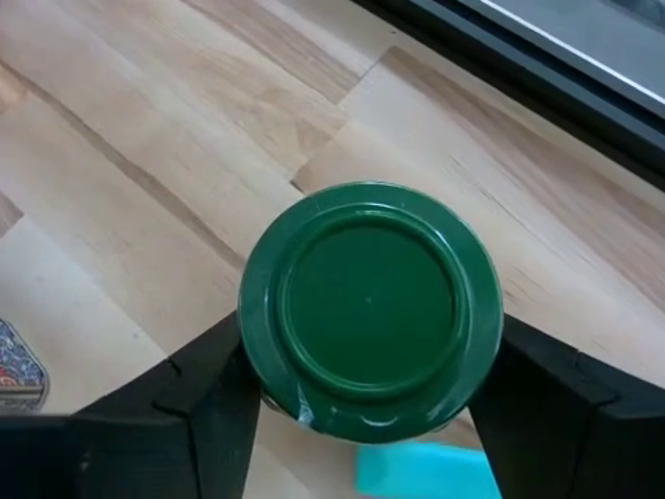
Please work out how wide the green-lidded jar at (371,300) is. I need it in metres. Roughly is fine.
0.04 metres.
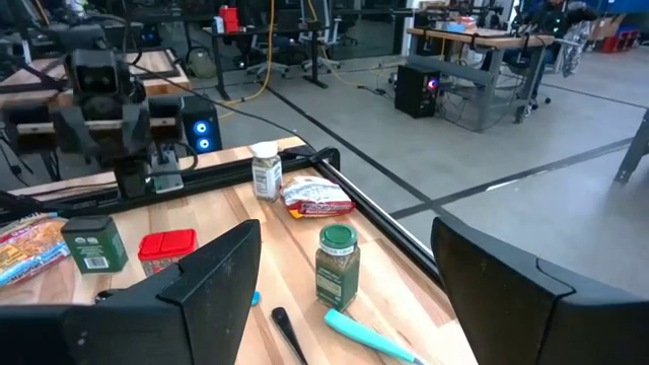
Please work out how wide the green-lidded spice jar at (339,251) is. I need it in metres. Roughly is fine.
0.05 metres.
